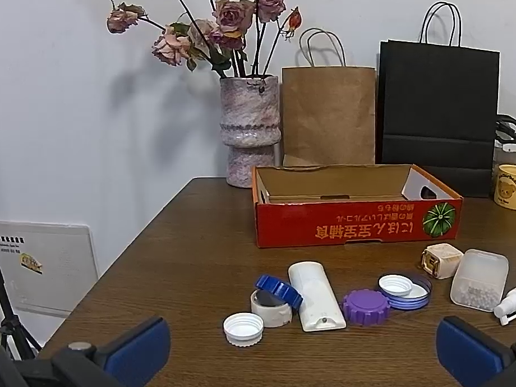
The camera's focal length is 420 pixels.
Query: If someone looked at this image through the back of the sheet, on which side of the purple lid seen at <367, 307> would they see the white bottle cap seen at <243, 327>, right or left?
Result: right
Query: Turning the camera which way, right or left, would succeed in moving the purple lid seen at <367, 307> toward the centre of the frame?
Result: right
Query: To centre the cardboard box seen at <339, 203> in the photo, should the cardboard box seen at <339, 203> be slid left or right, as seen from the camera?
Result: left
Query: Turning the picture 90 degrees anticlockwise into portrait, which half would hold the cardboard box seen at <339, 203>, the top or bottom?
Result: top
